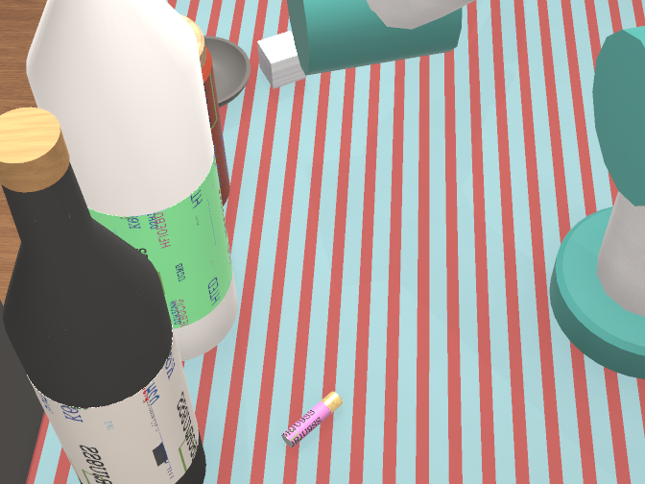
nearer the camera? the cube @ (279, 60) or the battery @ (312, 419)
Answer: That's the battery.
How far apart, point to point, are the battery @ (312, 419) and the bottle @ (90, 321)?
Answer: ~8.9 inches
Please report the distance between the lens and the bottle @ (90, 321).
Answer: 18.1 inches, roughly.
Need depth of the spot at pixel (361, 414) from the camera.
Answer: Approximately 26.0 inches.
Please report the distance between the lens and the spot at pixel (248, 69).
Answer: Depth: 32.5 inches.
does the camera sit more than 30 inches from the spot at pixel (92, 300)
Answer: no
